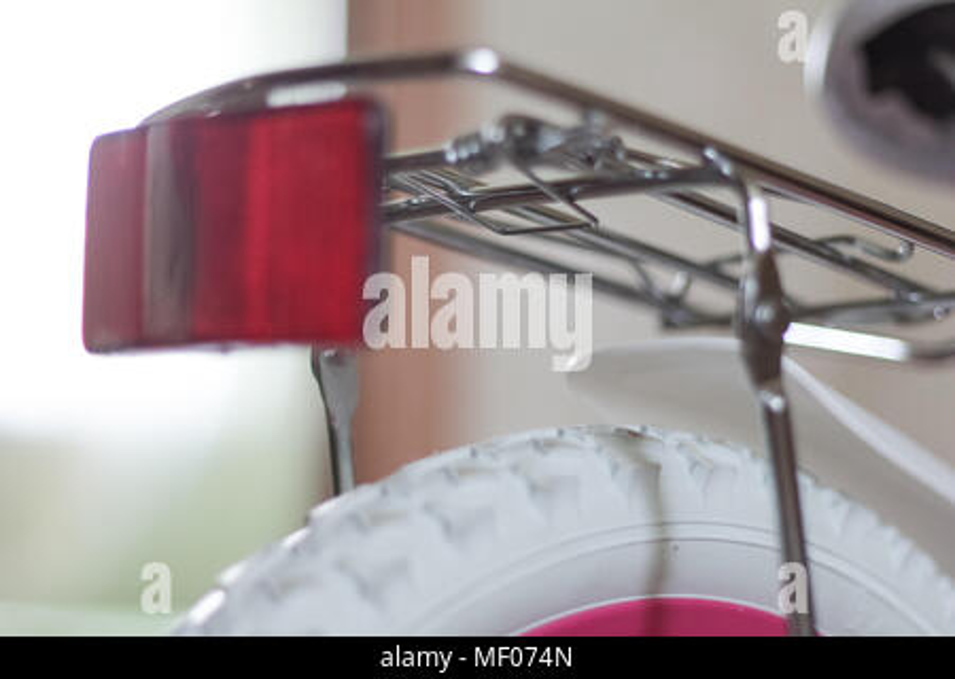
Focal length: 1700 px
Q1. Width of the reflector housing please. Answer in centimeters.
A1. It measures about 8.5 centimetres.

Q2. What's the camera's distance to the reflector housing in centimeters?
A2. The camera is 46.7 centimetres from the reflector housing.

